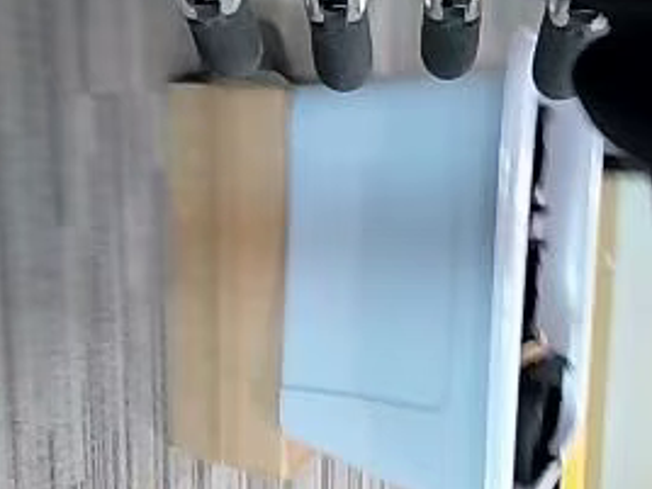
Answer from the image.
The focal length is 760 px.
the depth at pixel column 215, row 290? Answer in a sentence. The camera is 0.772 meters from pixel column 215, row 290.
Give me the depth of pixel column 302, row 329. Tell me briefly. About 0.723 meters.
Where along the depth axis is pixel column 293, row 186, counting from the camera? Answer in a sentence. That's 0.704 meters.
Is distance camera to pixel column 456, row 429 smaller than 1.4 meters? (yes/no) Yes.
